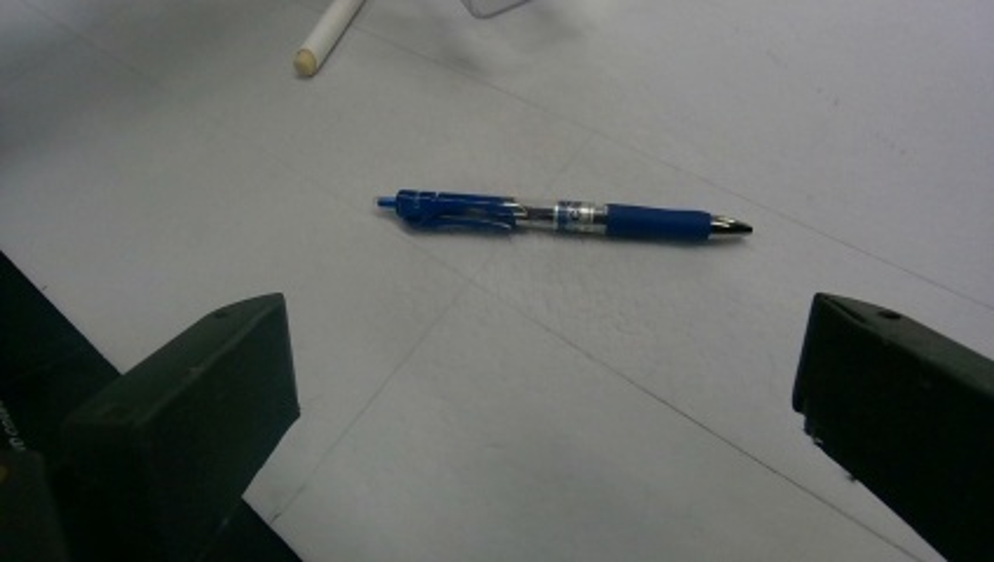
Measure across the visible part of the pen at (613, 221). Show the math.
True span ≈ 15.1 cm
Edge pixels: (380, 207), (752, 230)
Span in pixels = √((752 − 380)² + (230 − 207)²) = 373 px
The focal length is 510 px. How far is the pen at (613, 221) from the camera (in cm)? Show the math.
Depth = focal length × true span ÷ span in pixels = 510 × 15.1 ÷ 373 = 20.6 cm
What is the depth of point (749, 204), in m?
0.21
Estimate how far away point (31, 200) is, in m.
0.25
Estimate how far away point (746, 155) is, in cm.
21.8
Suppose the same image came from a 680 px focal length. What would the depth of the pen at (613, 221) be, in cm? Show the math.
Depth = focal length × true span ÷ span in pixels = 680 × 15.1 ÷ 373 = 27.5 cm
